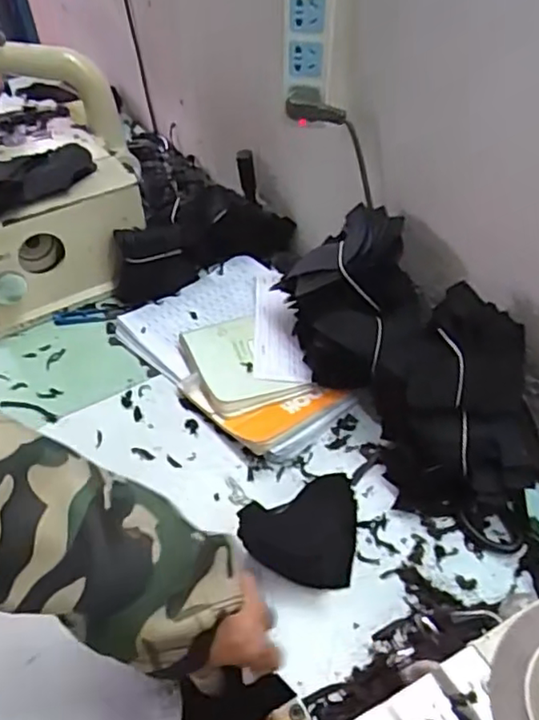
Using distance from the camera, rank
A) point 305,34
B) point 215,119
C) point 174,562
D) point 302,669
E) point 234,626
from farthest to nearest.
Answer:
point 215,119, point 305,34, point 302,669, point 234,626, point 174,562

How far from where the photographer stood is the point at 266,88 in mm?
1217

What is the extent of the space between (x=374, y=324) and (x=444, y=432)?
0.143 meters

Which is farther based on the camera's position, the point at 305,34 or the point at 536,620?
the point at 305,34

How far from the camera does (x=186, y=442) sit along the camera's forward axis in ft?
2.159

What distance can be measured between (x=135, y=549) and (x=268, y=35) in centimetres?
100.2

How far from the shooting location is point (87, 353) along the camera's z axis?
775 millimetres

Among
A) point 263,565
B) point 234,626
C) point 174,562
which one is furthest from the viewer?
point 263,565

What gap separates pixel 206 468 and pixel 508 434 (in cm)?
28.9

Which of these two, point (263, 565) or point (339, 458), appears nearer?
point (263, 565)

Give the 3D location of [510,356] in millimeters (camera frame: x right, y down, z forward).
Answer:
(201, -3, 530)

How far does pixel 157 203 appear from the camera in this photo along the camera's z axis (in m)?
1.023

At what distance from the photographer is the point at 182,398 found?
0.702 m

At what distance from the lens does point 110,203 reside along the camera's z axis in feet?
2.596

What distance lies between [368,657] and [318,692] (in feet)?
0.163

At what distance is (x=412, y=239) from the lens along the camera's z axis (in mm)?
663

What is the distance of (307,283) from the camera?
647 mm

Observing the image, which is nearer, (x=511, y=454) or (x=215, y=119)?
(x=511, y=454)

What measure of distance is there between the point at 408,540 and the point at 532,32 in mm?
452

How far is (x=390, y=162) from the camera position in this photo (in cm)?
66.2

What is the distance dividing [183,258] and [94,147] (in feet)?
0.687

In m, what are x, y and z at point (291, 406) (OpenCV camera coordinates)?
(0.023, 0.051, 0.674)

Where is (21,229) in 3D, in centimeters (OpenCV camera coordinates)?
(-30.1, -15.7, 73.0)
